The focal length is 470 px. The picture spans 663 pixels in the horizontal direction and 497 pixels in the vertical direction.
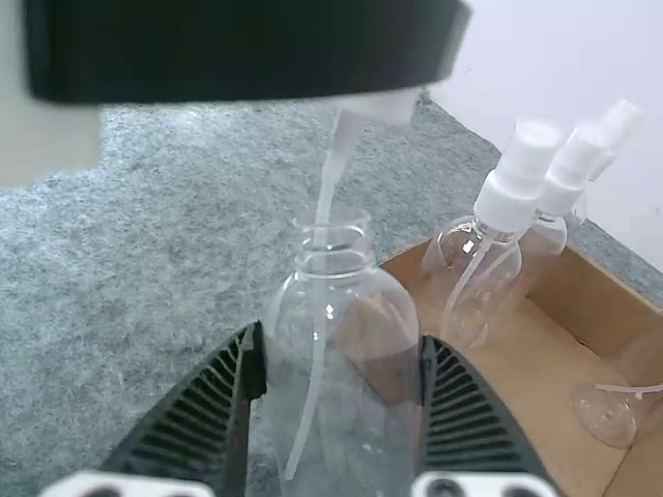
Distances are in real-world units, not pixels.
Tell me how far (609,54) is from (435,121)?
164 mm

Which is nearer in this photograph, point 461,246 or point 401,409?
point 401,409

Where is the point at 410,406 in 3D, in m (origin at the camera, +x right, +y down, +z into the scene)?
(0.019, 0.043, 0.129)

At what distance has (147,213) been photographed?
11.69 inches

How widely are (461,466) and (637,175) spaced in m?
0.397

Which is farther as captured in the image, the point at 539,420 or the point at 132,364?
the point at 539,420

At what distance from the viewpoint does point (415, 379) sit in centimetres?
12.7

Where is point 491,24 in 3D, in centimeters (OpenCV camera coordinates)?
(14.4, -21.6, 45.0)

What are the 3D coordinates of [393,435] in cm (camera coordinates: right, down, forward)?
(1.4, 5.2, 13.1)

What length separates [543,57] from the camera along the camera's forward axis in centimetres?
42.3

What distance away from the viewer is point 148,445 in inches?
3.28

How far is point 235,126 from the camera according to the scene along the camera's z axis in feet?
1.279

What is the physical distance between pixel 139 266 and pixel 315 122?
0.728 ft

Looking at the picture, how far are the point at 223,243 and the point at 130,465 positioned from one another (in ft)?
0.730

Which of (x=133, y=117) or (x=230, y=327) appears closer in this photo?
(x=230, y=327)

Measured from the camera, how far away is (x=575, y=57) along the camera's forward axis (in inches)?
15.85

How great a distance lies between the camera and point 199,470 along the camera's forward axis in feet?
0.264

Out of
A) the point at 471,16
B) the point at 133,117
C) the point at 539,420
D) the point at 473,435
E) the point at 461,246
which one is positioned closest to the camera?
the point at 473,435

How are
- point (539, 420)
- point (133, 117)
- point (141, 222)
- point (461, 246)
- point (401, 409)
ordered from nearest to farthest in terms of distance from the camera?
point (401, 409) → point (461, 246) → point (539, 420) → point (141, 222) → point (133, 117)

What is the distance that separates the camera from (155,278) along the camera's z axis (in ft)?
0.868

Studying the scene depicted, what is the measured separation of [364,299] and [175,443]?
0.181 feet

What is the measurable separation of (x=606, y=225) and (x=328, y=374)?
39.0cm

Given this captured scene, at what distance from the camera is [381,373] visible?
122 millimetres
